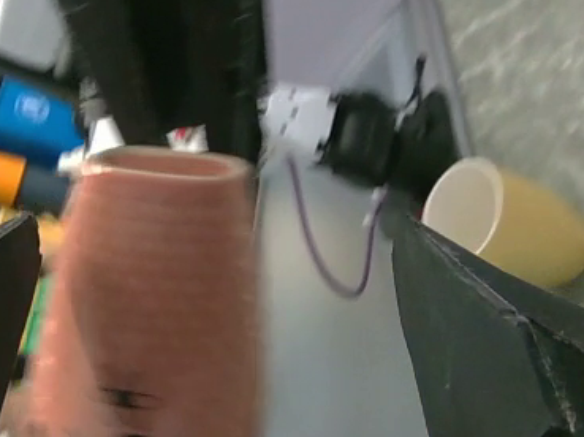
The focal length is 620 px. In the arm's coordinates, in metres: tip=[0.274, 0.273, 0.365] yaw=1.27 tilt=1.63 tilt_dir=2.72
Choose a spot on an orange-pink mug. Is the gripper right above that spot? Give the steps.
Orange-pink mug: pixel (140, 421)
Going straight down, the gripper lands at: (212, 225)
Gap right in the image ≈ -0.038 m
Gap up in the image ≈ -0.033 m
Image right, in the arm's axes = (cos(yaw), sin(yaw)) = (cos(1.27), sin(1.27)) = (0.296, 0.955)
Image up, in the arm's axes = (-sin(yaw), cos(yaw)) = (-0.955, 0.296)
Move = gap right × image right + gap up × image up = -0.038 × (0.296, 0.955) + (-0.033) × (-0.955, 0.296) = (0.020, -0.046) m
New position = tip + move = (0.274, 0.273) + (0.020, -0.046) = (0.294, 0.227) m
Length of the move = √(0.020² + (-0.046)²) = 0.050 m
Lined up (within 0.02 m)? 0.050 ≥ 0.02, so no
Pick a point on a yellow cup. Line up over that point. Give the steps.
Yellow cup: pixel (488, 208)
Going straight down, the gripper lands at: (212, 225)
Gap right in the image ≈ -0.118 m (as if seen from straight overhead; perspective puts the point's pixel right of the landing spot)
Gap up in the image ≈ 0.212 m
Image right, in the arm's axes = (cos(yaw), sin(yaw)) = (cos(1.27), sin(1.27)) = (0.296, 0.955)
Image up, in the arm's axes = (-sin(yaw), cos(yaw)) = (-0.955, 0.296)
Move = gap right × image right + gap up × image up = -0.118 × (0.296, 0.955) + 0.212 × (-0.955, 0.296) = (-0.237, -0.050) m
New position = tip + move = (0.274, 0.273) + (-0.237, -0.050) = (0.037, 0.223) m
Length of the move = √((-0.237)² + (-0.050)²) = 0.242 m
Already lined up (within 0.02 m)? 0.242 ≥ 0.02, so no
